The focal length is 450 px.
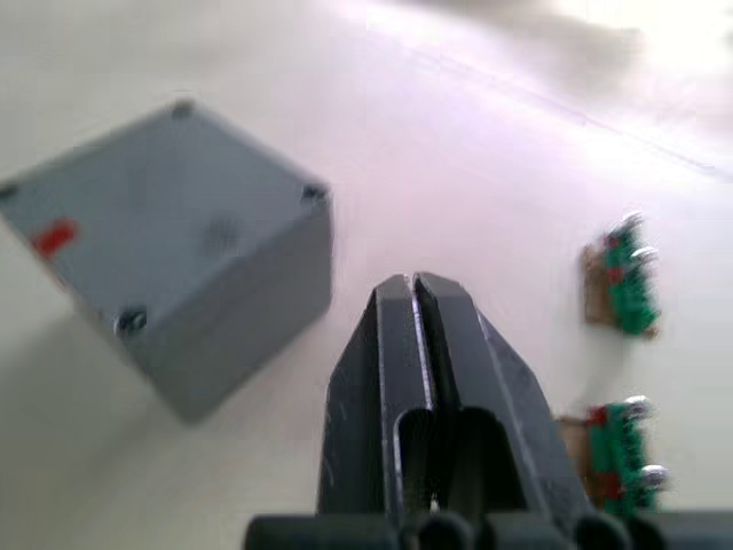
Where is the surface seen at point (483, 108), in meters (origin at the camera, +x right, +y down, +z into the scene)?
(0.072, -0.100, 0.274)

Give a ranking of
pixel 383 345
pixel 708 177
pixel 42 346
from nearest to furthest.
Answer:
pixel 383 345, pixel 42 346, pixel 708 177

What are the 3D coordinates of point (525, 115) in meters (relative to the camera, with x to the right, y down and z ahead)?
(0.095, -0.095, 0.269)

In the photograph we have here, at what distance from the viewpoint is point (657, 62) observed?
0.317m

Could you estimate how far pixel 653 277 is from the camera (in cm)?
18.6

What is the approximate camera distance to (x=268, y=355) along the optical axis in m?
0.159

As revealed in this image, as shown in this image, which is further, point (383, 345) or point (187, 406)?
point (187, 406)

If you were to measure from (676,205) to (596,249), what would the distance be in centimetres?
5.9

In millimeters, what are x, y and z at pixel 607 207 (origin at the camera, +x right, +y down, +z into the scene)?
(116, -31, 215)

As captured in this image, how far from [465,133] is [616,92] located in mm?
119

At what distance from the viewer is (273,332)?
15.3 centimetres

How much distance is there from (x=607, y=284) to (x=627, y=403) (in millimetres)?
59

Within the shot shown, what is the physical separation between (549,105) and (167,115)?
0.736ft

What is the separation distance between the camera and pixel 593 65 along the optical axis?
313mm

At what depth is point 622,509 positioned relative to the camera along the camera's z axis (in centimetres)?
11.9

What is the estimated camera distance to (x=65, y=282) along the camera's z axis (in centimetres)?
11.1

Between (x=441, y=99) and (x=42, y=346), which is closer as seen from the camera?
(x=42, y=346)

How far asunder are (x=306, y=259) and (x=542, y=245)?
11.2 cm

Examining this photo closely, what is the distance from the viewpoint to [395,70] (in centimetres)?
30.5

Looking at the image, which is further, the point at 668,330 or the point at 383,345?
the point at 668,330

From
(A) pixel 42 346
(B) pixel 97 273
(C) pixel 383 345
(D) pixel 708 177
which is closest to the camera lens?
(C) pixel 383 345

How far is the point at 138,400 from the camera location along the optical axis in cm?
14.9

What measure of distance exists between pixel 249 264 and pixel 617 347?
13.6cm
